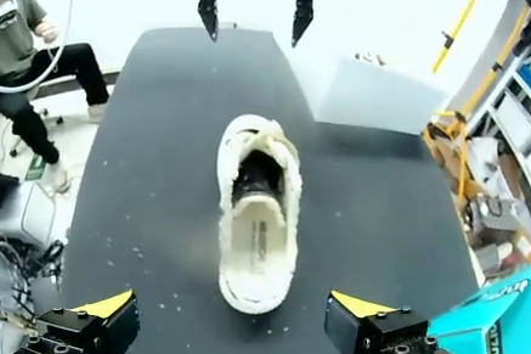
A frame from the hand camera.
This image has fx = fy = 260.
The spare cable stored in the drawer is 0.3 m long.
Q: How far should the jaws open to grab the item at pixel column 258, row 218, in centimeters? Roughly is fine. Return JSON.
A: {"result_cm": 8}
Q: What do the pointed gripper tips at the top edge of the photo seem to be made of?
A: Dark metal or plastic
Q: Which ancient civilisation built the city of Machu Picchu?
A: The Inca civilisation built Machu Picchu.
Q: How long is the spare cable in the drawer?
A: 0.3 m
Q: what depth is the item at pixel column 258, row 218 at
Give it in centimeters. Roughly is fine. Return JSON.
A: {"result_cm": 29}
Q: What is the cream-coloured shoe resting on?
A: A dark grey table
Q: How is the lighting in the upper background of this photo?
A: Very bright, washed out
